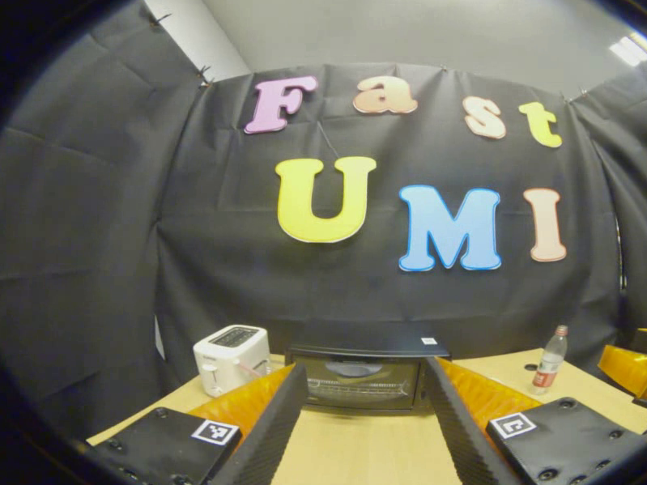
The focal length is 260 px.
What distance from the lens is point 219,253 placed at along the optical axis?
93.3cm

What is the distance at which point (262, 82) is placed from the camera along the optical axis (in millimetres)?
1078

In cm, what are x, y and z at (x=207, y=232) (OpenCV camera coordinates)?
(-45.5, -4.5, 94.4)

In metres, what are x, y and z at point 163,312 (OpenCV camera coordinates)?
(-0.705, 0.330, 0.936)

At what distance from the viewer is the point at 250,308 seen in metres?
0.910

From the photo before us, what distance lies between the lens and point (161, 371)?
786mm

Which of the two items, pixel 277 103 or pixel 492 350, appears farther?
pixel 277 103

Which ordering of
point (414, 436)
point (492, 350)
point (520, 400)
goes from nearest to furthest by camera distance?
point (520, 400), point (414, 436), point (492, 350)

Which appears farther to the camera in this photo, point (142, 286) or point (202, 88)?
point (202, 88)

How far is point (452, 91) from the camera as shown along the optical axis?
877mm

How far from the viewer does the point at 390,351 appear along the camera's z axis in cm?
47.4

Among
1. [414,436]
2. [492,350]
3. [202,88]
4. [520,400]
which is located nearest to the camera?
[520,400]

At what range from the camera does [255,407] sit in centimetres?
9.0

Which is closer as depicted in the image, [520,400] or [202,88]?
[520,400]

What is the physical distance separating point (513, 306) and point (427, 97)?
1039mm

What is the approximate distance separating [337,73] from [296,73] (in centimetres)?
21.6

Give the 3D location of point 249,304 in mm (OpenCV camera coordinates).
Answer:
(-282, 255, 912)

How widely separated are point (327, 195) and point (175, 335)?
93.3 cm

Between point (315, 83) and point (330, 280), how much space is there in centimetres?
102.2

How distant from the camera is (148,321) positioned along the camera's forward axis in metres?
0.783

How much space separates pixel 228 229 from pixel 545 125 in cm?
155.3

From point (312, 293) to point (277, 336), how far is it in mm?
233

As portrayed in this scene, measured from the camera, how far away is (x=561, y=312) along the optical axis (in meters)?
0.682
